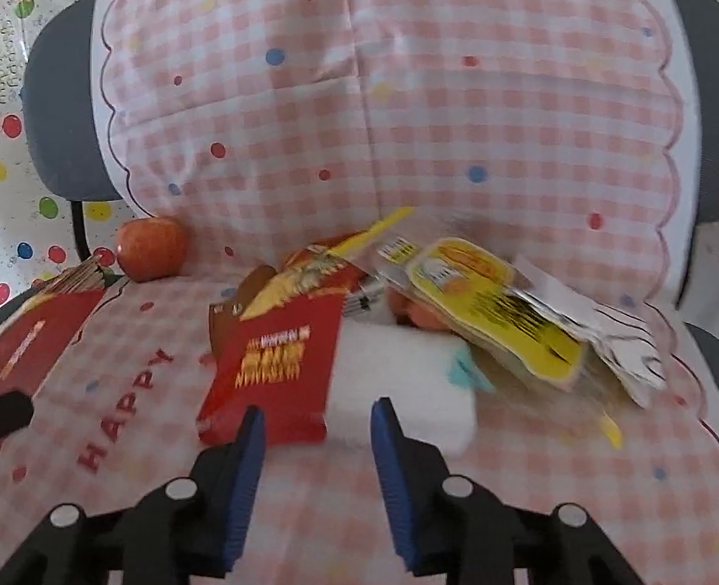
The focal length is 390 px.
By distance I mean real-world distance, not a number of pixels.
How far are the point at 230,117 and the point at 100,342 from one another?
8.81 inches

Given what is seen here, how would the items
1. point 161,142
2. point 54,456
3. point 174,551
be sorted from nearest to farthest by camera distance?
point 174,551 < point 54,456 < point 161,142

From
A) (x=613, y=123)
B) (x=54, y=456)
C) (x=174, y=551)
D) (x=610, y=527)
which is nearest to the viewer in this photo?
(x=174, y=551)

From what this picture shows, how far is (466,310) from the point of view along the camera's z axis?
0.740 ft

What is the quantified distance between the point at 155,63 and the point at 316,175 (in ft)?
0.638

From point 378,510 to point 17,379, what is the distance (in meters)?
0.195

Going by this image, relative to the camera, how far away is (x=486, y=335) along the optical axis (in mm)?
215

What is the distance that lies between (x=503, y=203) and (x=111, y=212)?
1.804 ft

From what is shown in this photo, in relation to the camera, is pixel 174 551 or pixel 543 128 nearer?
pixel 174 551

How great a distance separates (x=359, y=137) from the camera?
300 millimetres

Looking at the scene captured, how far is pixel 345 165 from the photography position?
0.316m

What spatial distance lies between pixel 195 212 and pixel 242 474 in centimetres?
34.5

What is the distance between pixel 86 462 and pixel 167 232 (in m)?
0.248

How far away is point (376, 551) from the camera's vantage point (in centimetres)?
14.9

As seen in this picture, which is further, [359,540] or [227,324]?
[227,324]

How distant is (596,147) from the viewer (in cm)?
26.3

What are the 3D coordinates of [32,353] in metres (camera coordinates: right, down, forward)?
(-0.175, 0.030, 0.155)

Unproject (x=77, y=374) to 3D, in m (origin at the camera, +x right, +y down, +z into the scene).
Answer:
(-0.225, 0.063, 0.250)

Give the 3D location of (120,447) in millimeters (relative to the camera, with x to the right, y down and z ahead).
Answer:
(-142, 92, 190)

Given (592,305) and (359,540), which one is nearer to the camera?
(359,540)

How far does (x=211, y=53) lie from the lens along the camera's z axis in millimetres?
271

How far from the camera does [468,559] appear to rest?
56 mm

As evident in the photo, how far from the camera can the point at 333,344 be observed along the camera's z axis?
190 mm
